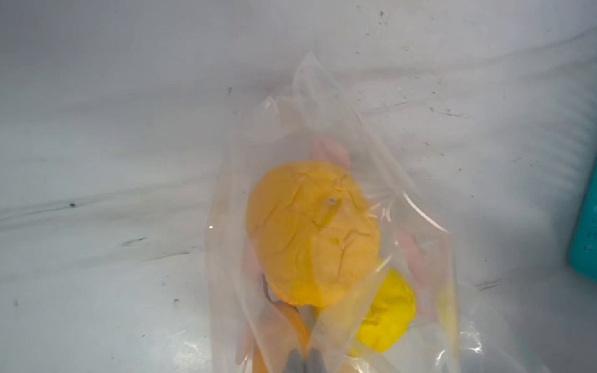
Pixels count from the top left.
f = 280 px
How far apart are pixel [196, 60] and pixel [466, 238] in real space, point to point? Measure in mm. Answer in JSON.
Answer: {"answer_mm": 245}
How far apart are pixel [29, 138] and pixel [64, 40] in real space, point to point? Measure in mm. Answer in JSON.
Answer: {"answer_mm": 64}
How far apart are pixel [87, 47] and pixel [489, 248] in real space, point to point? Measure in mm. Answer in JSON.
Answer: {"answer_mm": 331}
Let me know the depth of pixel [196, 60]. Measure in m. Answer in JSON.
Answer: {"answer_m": 0.205}
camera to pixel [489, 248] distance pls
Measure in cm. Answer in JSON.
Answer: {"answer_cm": 22.9}
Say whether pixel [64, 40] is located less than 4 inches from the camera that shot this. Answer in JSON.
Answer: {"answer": false}
